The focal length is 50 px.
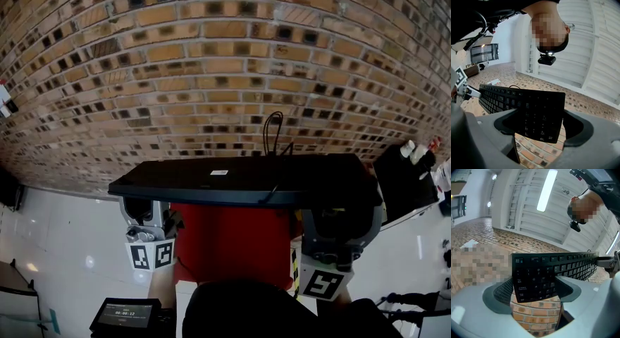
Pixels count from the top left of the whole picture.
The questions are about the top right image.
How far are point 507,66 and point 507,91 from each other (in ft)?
10.816

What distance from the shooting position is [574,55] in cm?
93.1

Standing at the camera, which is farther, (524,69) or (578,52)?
(524,69)

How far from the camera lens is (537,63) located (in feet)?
5.307

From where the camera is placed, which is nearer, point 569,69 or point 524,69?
point 569,69

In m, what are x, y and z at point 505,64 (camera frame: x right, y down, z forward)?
(-2.204, -1.410, 3.262)

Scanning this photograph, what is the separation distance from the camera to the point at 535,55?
4.724 feet

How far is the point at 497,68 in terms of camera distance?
2.560m

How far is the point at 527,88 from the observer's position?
3.021ft

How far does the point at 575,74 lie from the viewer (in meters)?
1.077

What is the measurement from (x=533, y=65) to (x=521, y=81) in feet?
2.543

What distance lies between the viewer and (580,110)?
1.500ft

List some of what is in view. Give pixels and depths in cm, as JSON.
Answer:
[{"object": "keyboard", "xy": [534, 112], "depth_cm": 9.3}]

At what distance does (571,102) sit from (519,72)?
5.988 feet

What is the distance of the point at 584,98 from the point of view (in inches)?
25.63

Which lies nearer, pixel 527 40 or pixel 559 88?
pixel 559 88

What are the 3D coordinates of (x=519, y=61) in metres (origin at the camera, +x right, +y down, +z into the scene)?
(-0.557, -0.807, 1.637)

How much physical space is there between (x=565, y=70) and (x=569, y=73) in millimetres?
125
